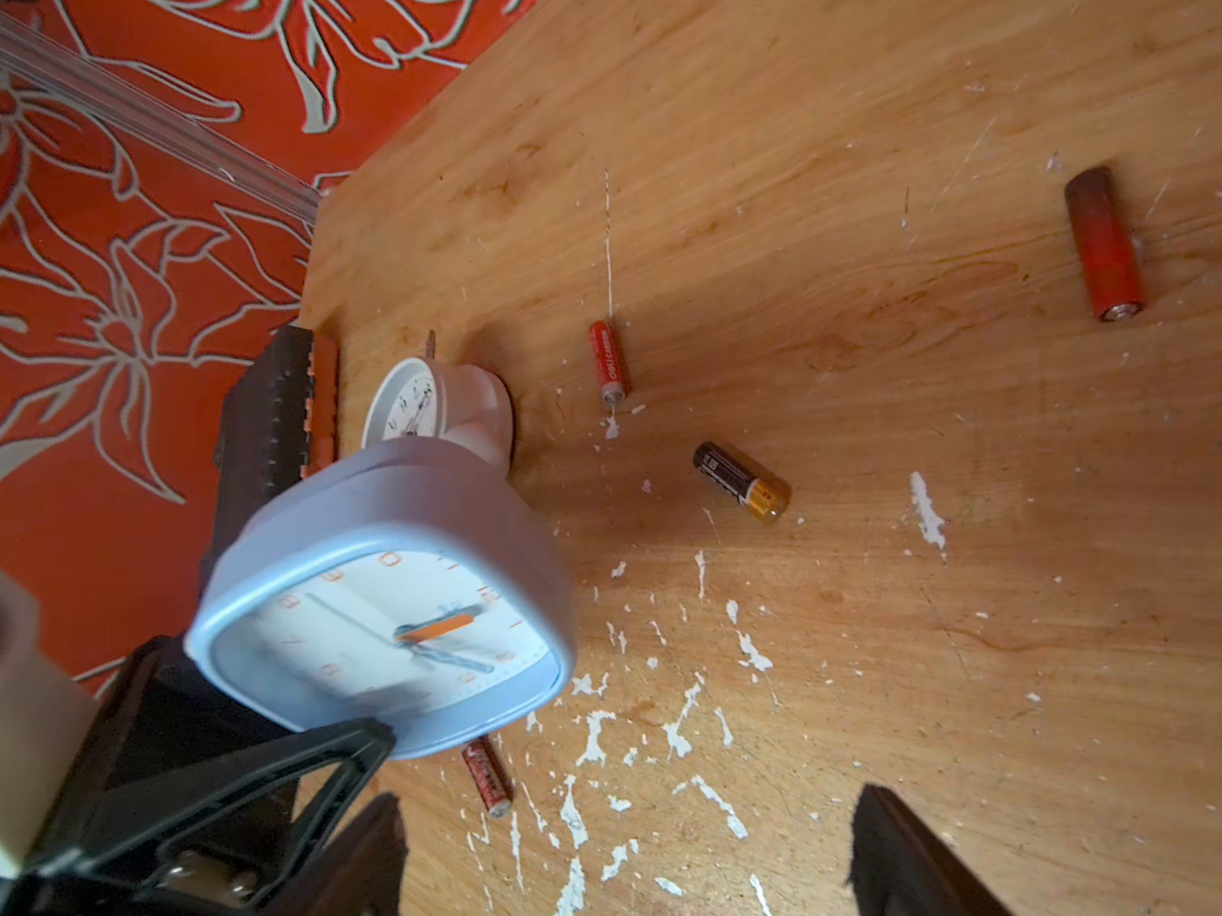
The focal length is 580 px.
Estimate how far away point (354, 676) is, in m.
0.212
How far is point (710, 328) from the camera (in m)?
0.302
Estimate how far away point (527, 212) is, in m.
0.436
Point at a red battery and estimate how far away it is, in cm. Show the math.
Location: (1105, 247)
Endpoints: (1086, 170), (1122, 318)
Size in pixels = sqrt((1122 - 1086)^2 + (318 - 170)^2) = 152 px
True size ≈ 5.0 cm
Depth = focal length * true size / size in pixels = 580 * 5.0 / 152 = 19.1 cm
